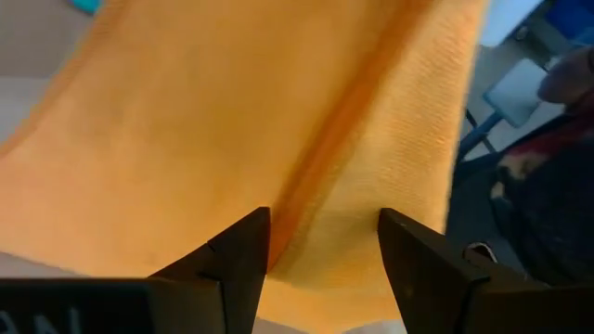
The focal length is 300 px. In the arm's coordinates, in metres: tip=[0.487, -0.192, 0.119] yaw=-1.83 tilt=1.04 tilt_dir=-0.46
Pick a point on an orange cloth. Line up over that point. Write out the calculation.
Orange cloth: at (227, 106)
Where the gripper would land: (323, 226)
Gap right in the picture ≈ -0.044 m
Gap up in the picture ≈ 0.087 m
Picture right, in the arm's axes = (cos(yaw), sin(yaw)) = (cos(-1.83), sin(-1.83)) = (-0.256, -0.967)
Picture up, in the arm's axes = (-sin(yaw), cos(yaw)) = (0.967, -0.256)
Move = gap right × picture right + gap up × picture up = -0.044 × (-0.256, -0.967) + 0.087 × (0.967, -0.256) = (0.095, 0.020) m
Goal = tip + move = (0.487, -0.192) + (0.095, 0.020) = (0.582, -0.172) m
Distance to move = √(0.095² + 0.020²) = 0.097 m
Lined up before the move (within 0.02 m)? 0.097 ≥ 0.02, so no
